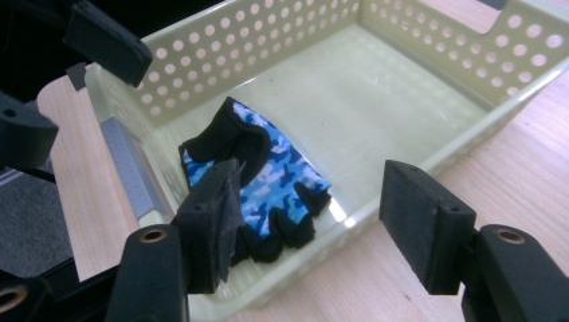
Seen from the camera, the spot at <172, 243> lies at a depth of 64 millimeters.
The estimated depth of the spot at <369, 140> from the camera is 253 millimeters.
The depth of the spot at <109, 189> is 253 millimeters.
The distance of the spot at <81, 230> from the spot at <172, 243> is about 226 millimeters.
